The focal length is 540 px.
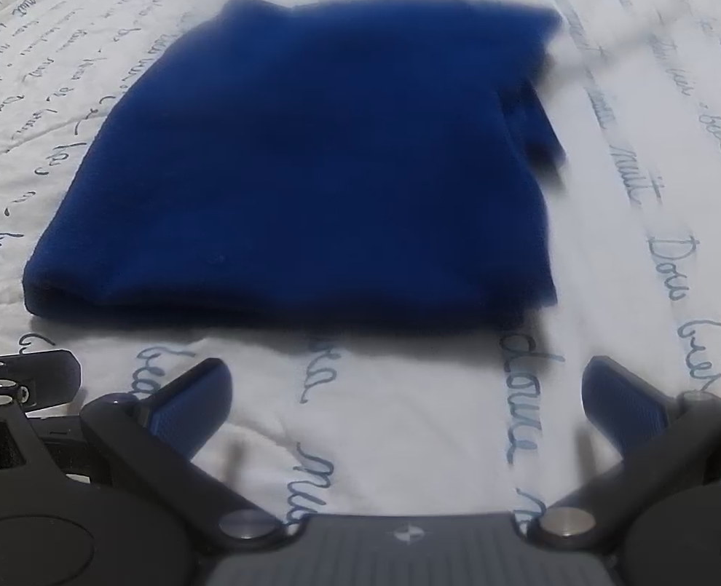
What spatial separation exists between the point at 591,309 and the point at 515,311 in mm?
29

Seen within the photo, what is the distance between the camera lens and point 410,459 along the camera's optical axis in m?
0.157

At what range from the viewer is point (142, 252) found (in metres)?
0.197

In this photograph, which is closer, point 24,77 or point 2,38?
point 24,77

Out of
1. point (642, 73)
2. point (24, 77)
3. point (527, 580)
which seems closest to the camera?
point (527, 580)

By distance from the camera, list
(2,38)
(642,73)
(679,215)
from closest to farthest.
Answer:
1. (679,215)
2. (642,73)
3. (2,38)

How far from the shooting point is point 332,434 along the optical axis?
0.544ft

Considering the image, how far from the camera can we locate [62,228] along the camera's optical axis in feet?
0.677

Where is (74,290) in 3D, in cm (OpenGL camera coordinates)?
(-11.3, -0.2, -19.4)

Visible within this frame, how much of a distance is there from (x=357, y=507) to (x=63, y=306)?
142mm

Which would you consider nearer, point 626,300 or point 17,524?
point 17,524

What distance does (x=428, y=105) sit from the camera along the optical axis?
0.715 ft

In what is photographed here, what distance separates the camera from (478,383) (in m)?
0.171

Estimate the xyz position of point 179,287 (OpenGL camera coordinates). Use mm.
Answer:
(-65, 1, -187)

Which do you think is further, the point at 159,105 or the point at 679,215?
the point at 159,105

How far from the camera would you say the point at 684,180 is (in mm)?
223

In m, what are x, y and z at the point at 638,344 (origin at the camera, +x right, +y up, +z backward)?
(0.096, -0.020, -0.172)

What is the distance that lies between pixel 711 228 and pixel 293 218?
0.177 meters

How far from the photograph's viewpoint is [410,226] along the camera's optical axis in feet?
0.619

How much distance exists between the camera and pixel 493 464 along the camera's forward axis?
15.3cm

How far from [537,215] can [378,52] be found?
131mm

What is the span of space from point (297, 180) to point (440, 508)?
0.129 meters

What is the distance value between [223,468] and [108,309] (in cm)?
8.4
